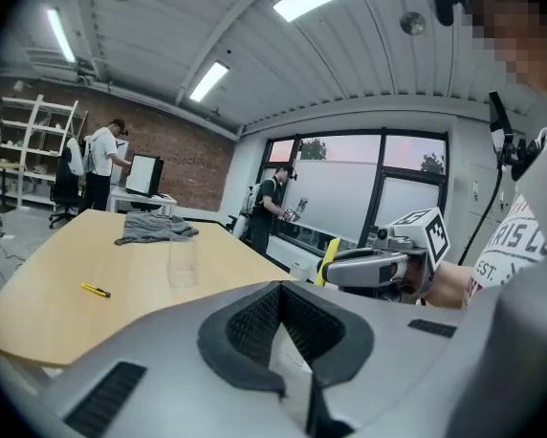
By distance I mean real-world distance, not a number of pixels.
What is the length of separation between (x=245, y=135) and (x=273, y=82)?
2.153 metres

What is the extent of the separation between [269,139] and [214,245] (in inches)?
137.28

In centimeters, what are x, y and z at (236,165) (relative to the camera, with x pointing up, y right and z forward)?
(149.6, -105.1, 387.8)

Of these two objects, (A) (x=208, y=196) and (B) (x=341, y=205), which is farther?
(A) (x=208, y=196)

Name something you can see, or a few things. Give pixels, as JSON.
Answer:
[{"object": "desk monitor", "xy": [146, 175]}]

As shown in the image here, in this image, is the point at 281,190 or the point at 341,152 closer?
the point at 341,152

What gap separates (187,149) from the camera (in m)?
3.196

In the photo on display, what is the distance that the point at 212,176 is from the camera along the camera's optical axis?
3847mm

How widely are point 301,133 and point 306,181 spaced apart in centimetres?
111.9

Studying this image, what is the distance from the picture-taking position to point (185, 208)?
3550 millimetres

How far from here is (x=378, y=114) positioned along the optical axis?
146.5cm

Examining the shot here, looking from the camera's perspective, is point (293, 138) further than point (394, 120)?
Yes

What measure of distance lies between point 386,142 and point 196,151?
13.697ft

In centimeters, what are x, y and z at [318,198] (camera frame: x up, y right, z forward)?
(36.2, 80.2, 245.8)

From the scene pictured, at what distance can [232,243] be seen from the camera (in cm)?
92.7

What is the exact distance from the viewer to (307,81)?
1.599 metres

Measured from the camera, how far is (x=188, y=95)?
2237 millimetres

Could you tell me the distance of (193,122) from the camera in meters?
3.056
